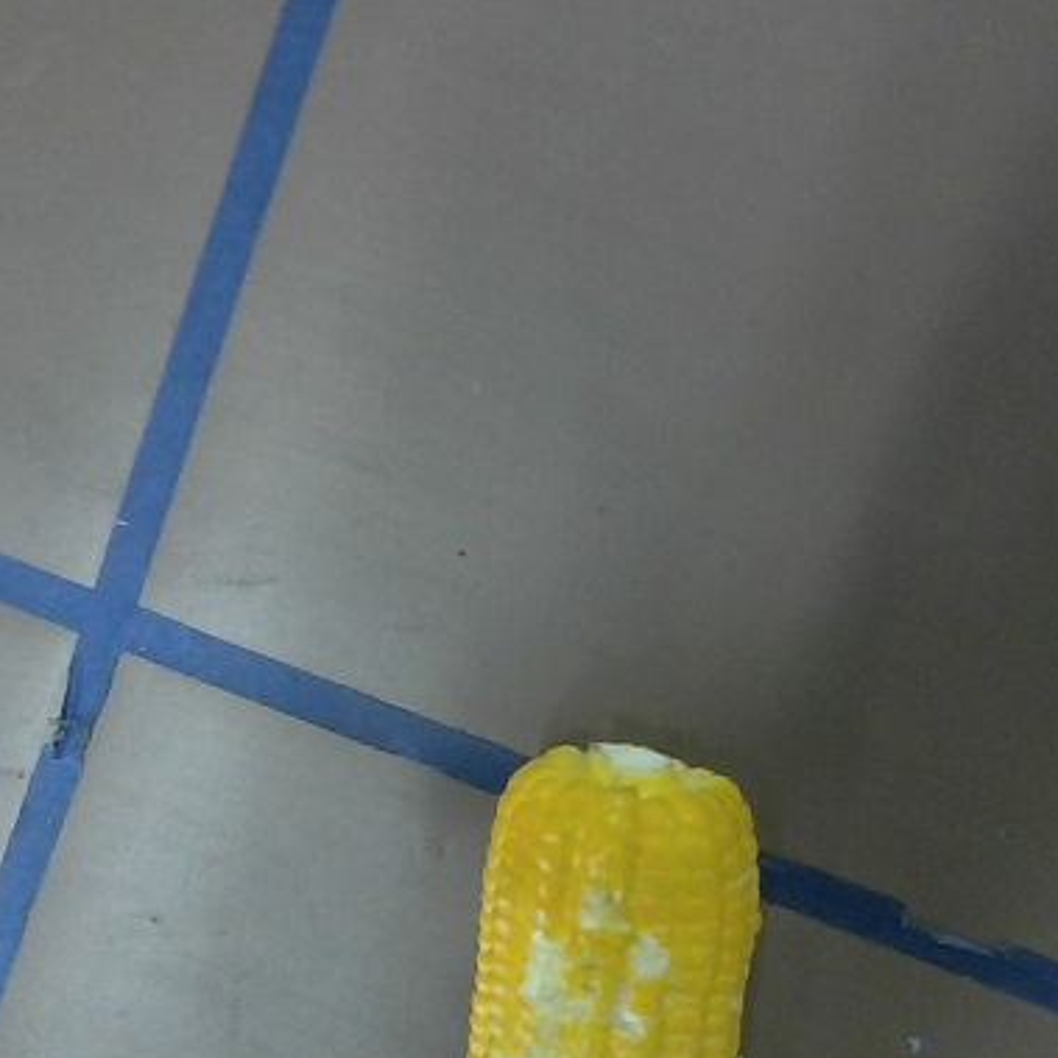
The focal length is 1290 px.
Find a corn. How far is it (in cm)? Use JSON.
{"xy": [621, 908], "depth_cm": 22.4}
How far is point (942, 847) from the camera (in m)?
0.26
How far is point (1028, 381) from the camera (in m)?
0.25
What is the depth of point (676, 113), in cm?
25.2
